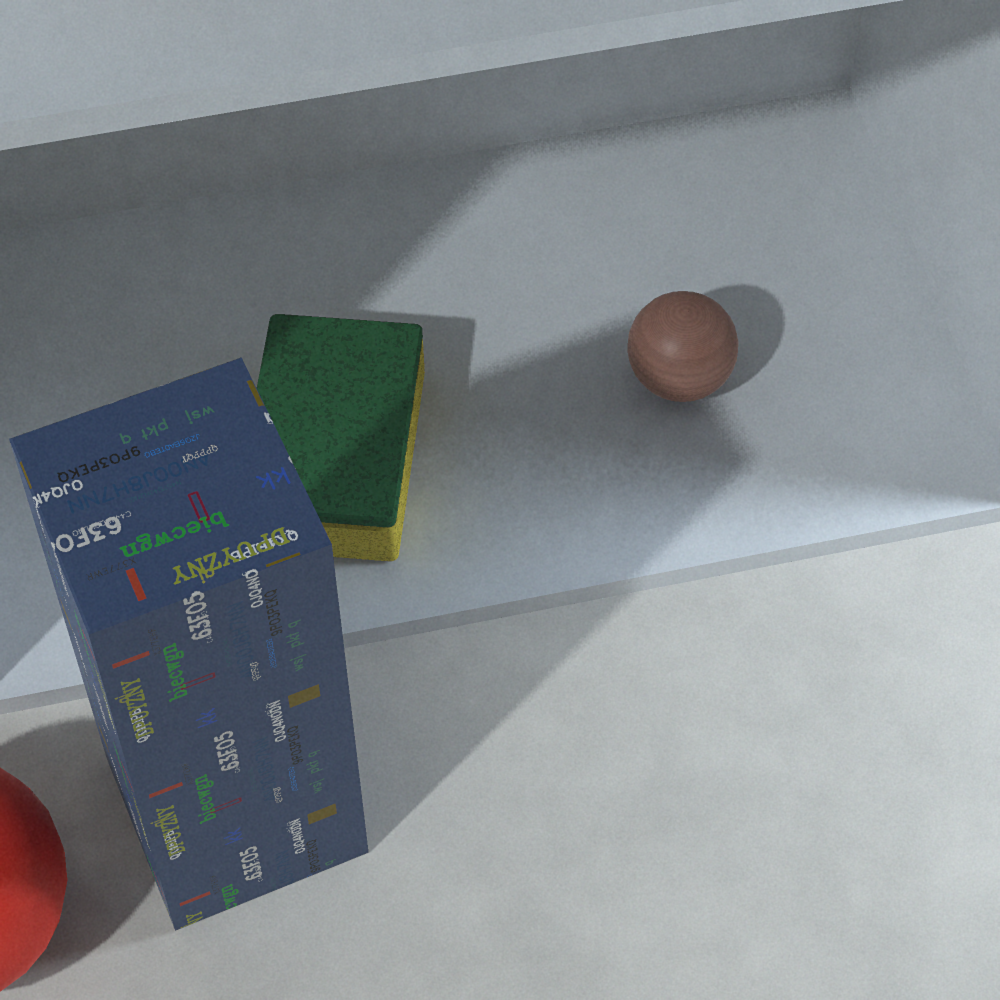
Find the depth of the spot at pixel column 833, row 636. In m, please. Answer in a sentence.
I'd estimate 0.896 meters.
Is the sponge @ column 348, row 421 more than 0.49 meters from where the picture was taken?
Yes
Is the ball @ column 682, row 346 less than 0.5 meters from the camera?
No
